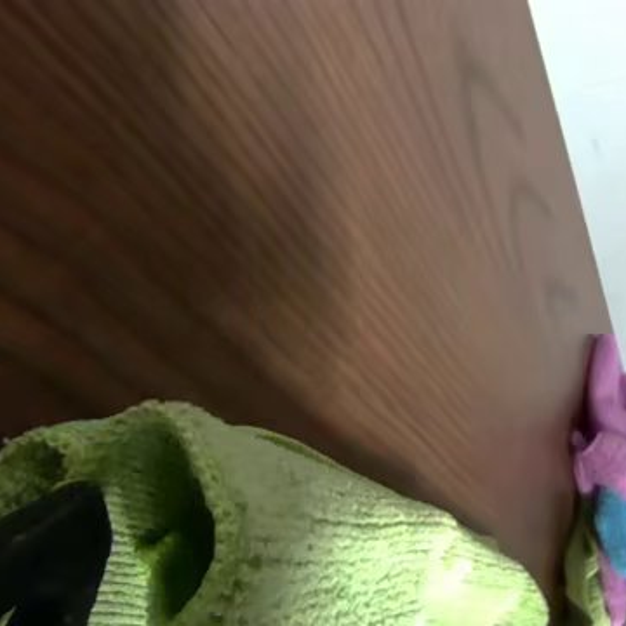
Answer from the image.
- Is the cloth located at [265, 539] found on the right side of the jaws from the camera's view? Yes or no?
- no
